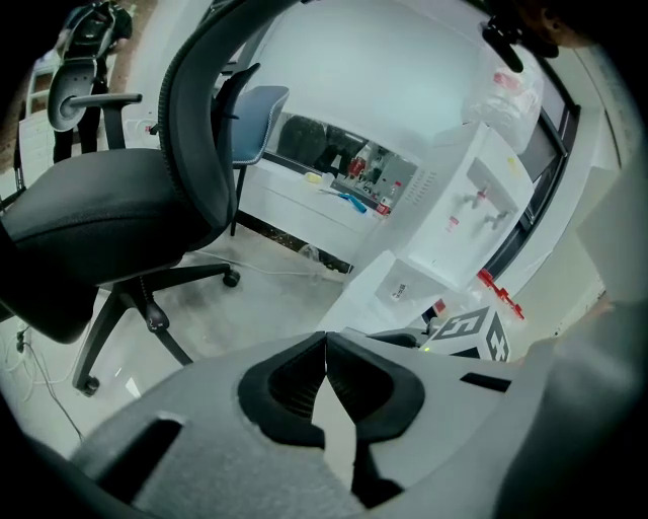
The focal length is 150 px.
What distance separates pixel (268, 294) from pixel (229, 166), in millimetres?
~505 millimetres

What distance separates pixel (277, 297) from pixel (342, 174), in millimetres?
~1090 millimetres

What distance separates pixel (438, 314) from pixel (339, 140), in millimetres?
~1388 millimetres

Compute the depth of pixel (229, 166) in camera coordinates. (in millimetres)
~248 millimetres

What's the depth to pixel (342, 174), in millimetres?
~1189 millimetres

For this image, is the camera closer to pixel (268, 294) or not, when compared with pixel (280, 190)? Return a boolean.
true

Is pixel (438, 314) more remote from the camera than pixel (339, 140)? Return a boolean.
false

